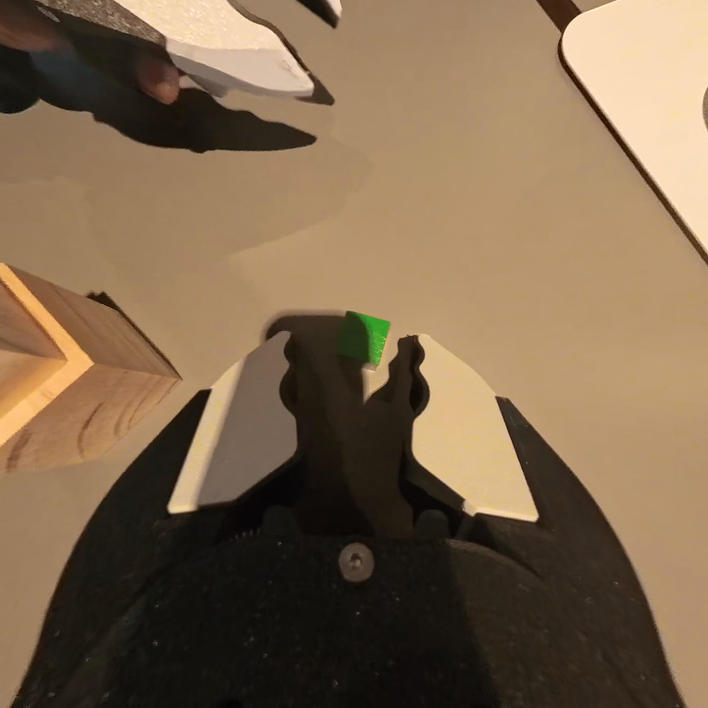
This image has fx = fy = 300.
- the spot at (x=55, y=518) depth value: 5 inches
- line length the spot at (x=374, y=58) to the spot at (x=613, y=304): 8 inches
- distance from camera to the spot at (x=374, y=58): 7 inches
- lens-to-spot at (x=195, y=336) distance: 6 inches
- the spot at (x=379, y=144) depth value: 7 inches
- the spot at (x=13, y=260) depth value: 6 inches
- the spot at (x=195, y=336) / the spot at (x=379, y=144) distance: 6 inches
